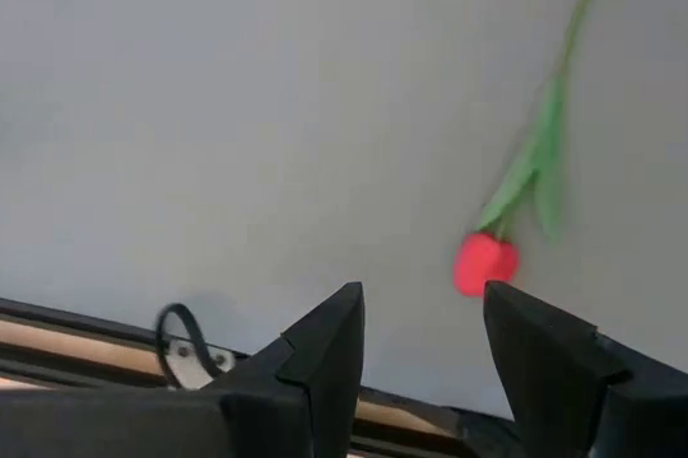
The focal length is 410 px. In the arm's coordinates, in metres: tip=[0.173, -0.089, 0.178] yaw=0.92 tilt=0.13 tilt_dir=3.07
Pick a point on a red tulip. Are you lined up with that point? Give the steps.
Red tulip: pixel (488, 262)
Spot straight below the gripper: (417, 199)
Error right in the picture ~ 0.047 m
Error up in the picture ~ -0.039 m
Picture right, in the arm's axes = (cos(yaw), sin(yaw)) = (cos(0.92), sin(0.92)) = (0.606, 0.796)
Picture up, in the arm's axes = (-sin(yaw), cos(yaw)) = (-0.796, 0.606)
Move = error right * picture right + error up * picture up = 0.047 * (0.606, 0.796) + (-0.039) * (-0.796, 0.606) = (0.060, 0.014) m
New position = tip + move = (0.173, -0.089) + (0.060, 0.014) = (0.233, -0.075) m
Distance to move = sqrt(0.060**2 + 0.014**2) = 0.062 m
Lined up (within 0.02 m)? 0.062 >= 0.02, so no
